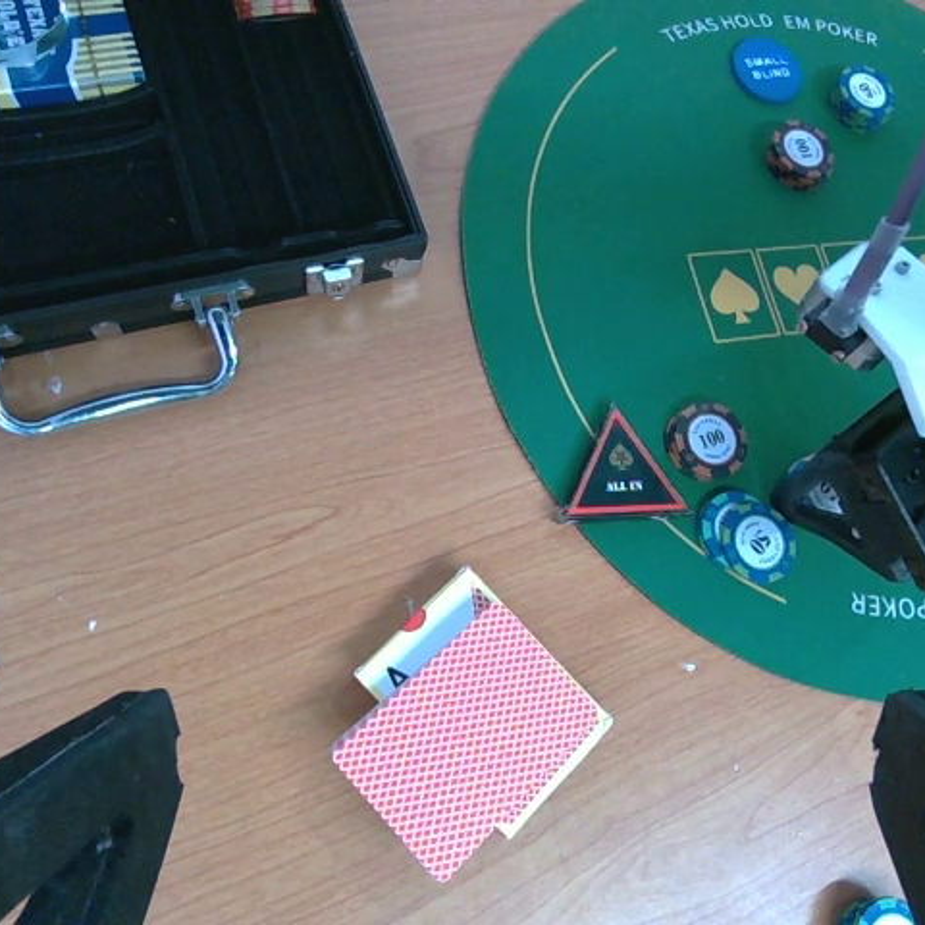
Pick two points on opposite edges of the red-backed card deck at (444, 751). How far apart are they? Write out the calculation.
Physical span ≈ 9.0 cm
Endpoints: (384, 819), (541, 644)
Span in the image = √((541 − 384)² + (819 − 644)²) = 235 px
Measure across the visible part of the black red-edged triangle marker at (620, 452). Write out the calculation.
Physical span ≈ 5.3 cm
Endpoints: (618, 411), (624, 516)
Span in the image = √((624 − 618)² + (516 − 411)²) = 105 px
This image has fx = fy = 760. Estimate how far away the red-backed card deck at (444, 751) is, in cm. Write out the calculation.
Depth = focal length × physical span ÷ span in the image = 760 × 9.0 ÷ 235 = 29.1 cm
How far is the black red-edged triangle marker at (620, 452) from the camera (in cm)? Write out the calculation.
Depth = focal length × physical span ÷ span in the image = 760 × 5.3 ÷ 105 = 38.4 cm
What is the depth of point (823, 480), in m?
0.325
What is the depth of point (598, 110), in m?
0.442
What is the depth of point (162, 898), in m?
0.284
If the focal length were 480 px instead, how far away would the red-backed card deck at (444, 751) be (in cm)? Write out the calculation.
Depth = focal length × physical span ÷ span in the image = 480 × 9.0 ÷ 235 = 18.4 cm
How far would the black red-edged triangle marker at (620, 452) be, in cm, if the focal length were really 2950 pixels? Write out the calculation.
Depth = focal length × physical span ÷ span in the image = 2950 × 5.3 ÷ 105 = 148.9 cm
